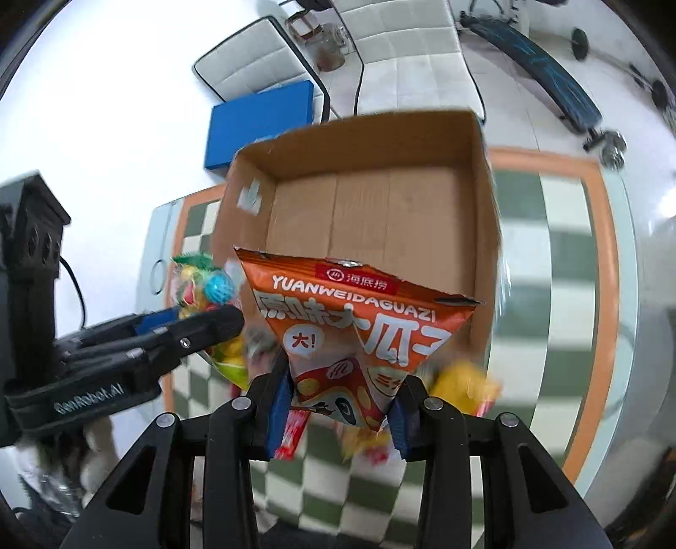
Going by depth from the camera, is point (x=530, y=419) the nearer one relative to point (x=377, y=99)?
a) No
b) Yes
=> b
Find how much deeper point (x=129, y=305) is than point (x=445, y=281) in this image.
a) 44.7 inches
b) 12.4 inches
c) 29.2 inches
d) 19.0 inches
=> b
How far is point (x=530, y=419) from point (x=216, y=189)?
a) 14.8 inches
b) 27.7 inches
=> b
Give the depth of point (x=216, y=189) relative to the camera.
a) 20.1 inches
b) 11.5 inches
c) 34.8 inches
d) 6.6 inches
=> a
